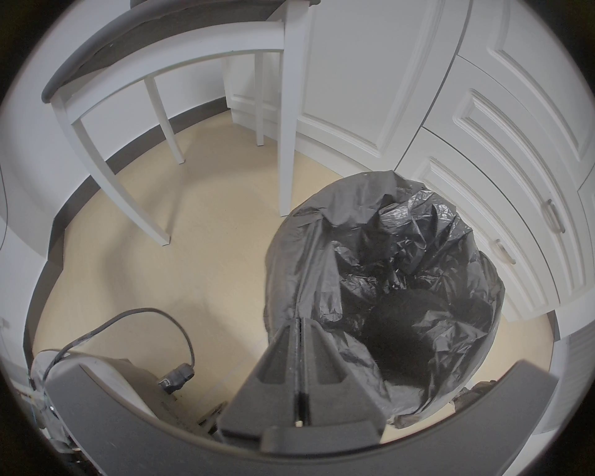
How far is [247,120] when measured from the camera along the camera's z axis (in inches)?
24.53

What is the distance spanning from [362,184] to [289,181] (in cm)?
21.2

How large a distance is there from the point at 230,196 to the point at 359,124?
413 millimetres

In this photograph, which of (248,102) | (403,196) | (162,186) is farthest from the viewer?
(248,102)

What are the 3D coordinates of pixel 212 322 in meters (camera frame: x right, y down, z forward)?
(-0.173, 0.174, 0.284)

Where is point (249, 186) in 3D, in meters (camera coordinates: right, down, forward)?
(-0.145, -0.159, 0.472)

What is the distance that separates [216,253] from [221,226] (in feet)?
0.255

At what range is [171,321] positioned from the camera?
0.885 feet

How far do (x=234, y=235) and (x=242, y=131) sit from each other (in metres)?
0.572

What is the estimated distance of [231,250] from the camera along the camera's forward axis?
366 millimetres

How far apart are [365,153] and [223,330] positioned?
55.9 centimetres

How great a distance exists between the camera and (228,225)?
0.397 metres

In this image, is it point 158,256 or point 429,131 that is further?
point 158,256

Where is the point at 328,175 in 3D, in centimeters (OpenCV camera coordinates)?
(10.7, -21.3, 52.4)

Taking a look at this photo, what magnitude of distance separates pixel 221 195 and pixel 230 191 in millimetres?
27

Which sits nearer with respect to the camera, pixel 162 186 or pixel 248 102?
pixel 162 186

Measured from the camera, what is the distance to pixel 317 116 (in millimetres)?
412

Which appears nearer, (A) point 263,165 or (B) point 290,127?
(B) point 290,127

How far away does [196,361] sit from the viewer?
0.241 m

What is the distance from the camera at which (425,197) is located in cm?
14.3

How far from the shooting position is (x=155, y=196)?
1.410ft

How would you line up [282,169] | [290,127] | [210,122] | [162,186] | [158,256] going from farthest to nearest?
[210,122], [162,186], [158,256], [282,169], [290,127]

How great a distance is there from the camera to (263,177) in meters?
0.496
